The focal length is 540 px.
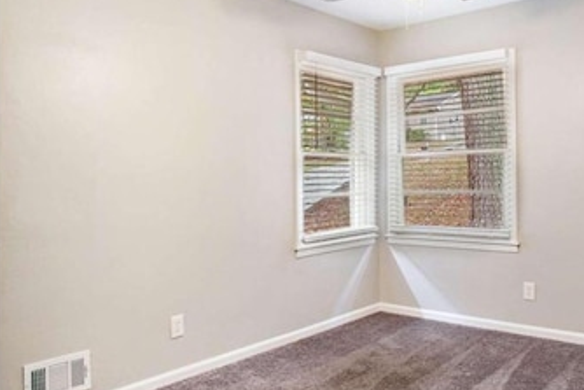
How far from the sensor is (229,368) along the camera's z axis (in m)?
3.44

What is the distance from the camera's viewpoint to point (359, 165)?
176 inches

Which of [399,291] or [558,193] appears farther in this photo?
[399,291]

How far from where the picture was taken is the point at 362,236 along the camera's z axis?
4.44m

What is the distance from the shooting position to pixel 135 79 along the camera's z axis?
121 inches

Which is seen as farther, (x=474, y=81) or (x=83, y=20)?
(x=474, y=81)

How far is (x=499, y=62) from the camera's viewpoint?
3.84 m

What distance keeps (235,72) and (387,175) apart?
1.69 meters

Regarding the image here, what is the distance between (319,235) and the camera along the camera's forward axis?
4098 millimetres

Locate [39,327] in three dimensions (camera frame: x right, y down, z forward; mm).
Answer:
(-1180, 633, 2770)

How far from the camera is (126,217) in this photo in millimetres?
3074

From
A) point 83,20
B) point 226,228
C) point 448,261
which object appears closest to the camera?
point 83,20

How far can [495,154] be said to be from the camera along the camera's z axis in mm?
3927

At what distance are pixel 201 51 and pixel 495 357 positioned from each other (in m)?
2.68

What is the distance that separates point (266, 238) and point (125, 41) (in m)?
1.52

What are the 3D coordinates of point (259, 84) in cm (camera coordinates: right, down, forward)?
(-20, -75, 371)

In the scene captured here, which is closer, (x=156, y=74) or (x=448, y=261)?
(x=156, y=74)

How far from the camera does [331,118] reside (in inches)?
168

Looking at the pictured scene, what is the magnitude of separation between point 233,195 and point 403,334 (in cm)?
163

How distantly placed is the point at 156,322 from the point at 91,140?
1069 mm

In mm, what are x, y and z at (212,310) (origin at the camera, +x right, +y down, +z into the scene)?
(-476, 718, 3462)

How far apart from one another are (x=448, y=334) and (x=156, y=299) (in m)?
2.08

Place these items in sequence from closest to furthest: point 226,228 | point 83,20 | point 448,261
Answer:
point 83,20 → point 226,228 → point 448,261
